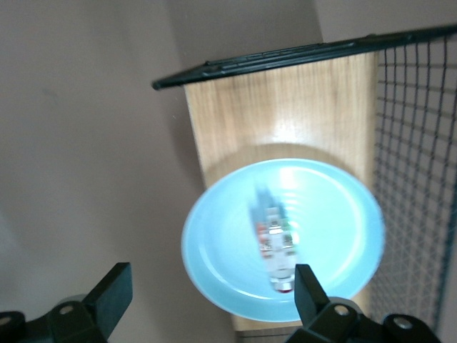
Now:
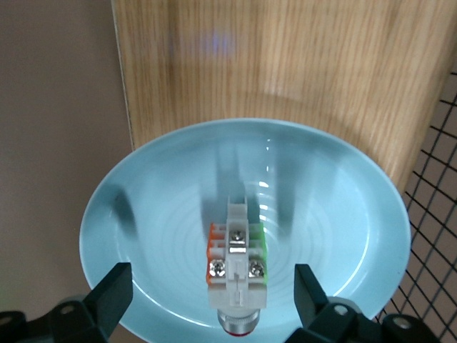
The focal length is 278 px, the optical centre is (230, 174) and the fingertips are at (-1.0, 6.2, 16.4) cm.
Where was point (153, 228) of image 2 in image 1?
[221, 232]
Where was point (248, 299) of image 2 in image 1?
[287, 262]
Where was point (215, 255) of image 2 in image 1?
[263, 239]
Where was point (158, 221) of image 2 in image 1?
[224, 227]
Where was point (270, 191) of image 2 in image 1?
[289, 198]
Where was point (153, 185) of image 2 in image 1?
[220, 206]
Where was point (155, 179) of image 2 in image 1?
[221, 202]
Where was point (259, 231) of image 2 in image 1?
[287, 222]
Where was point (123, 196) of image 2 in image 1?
[203, 216]
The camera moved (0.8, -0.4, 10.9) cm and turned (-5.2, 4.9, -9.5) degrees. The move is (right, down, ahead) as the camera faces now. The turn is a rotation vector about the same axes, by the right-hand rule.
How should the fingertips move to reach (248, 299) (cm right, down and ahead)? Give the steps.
Same point in image 1: (287, 262)
Lens distortion: small
Corrected for the turn = (287, 262) rotated by (5.2, -4.9, 9.5) degrees = (249, 240)
Disparity in y = 240 - 299 = -59 px
Pixels from centre = 240 - 174 = 66 px
Depth = (focal length * move down - pixels from centre * move ahead) / disparity = (278 * (-0.4) - 66 * 10.9) / (-59) = (-111.2 - 719.4) / (-59) = -830.6 / (-59) = 14.1 cm
Right of the camera = (x - centre x) * depth / focal length = (248 - 230) * 14.1 / 278 = 0.9 cm
Down from the camera = (y - centre y) * depth / focal length = (299 - 174) * 14.1 / 278 = 6.3 cm
From the fingertips = (right, down, depth) - fingertips = (0.9, 6.3, 14.1) - (-1.0, 6.2, 16.4) = (1.9, 0.1, -2.3) cm
Would the fingertips close on that exact spot? yes
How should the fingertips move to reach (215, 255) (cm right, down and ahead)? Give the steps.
Same point in image 1: (263, 239)
Lens distortion: small
Corrected for the turn = (263, 239) rotated by (5.2, -4.9, 9.5) degrees = (230, 215)
Disparity in y = 215 - 255 = -40 px
Pixels from centre = 215 - 174 = 41 px
Depth = (focal length * move down - pixels from centre * move ahead) / disparity = (278 * (-0.4) - 41 * 10.9) / (-40) = (-111.2 - 446.9) / (-40) = -558.1 / (-40) = 14.0 cm
Right of the camera = (x - centre x) * depth / focal length = (215 - 230) * 14.0 / 278 = -0.8 cm
Down from the camera = (y - centre y) * depth / focal length = (255 - 174) * 14.0 / 278 = 4.1 cm
From the fingertips = (right, down, depth) - fingertips = (-0.8, 4.1, 14.0) - (-1.0, 6.2, 16.4) = (0.2, -2.1, -2.4) cm
Would the fingertips close on that exact spot? no
